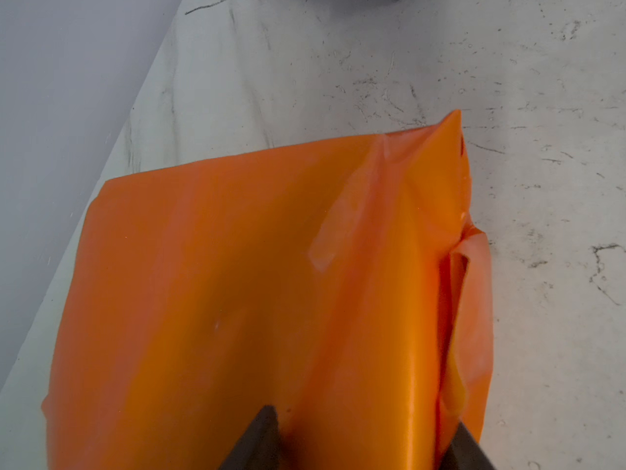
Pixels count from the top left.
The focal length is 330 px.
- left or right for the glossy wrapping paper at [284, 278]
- Pretty sure it's left.
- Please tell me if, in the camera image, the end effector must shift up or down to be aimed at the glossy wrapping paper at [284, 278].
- Up, as the camera sees it.
